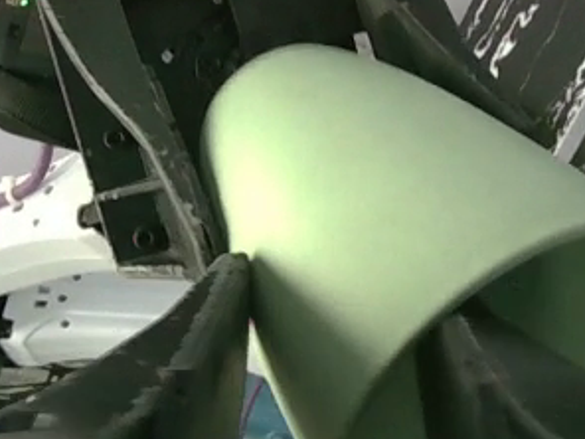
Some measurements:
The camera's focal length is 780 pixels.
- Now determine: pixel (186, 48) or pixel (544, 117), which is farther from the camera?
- pixel (544, 117)
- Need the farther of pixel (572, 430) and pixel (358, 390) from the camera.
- pixel (358, 390)
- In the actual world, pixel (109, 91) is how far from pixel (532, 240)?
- roughly 12 centimeters
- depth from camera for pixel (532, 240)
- roughly 11 centimeters
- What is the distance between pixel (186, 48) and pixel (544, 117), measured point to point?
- roughly 41 centimeters
